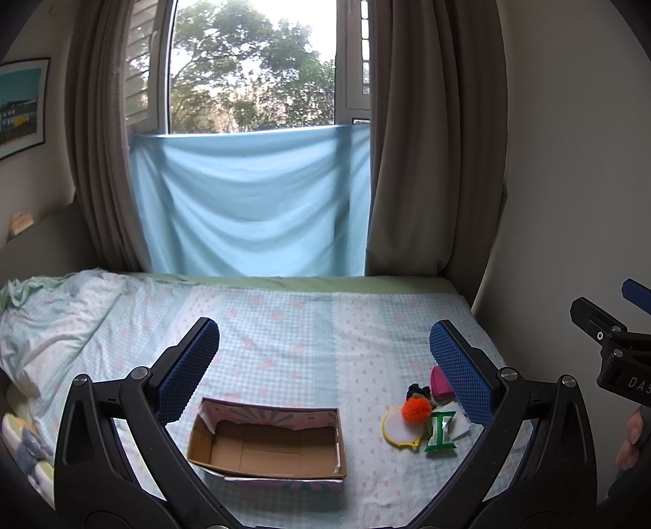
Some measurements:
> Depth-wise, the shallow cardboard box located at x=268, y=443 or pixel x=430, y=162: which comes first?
the shallow cardboard box located at x=268, y=443
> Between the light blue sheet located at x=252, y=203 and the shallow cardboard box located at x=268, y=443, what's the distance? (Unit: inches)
39.3 in
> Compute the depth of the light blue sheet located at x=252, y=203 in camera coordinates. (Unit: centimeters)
115.0 cm
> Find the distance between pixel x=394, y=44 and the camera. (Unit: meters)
0.641 m
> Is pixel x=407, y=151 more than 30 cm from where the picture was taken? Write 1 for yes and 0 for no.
1
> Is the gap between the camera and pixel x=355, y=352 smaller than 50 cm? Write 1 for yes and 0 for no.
0
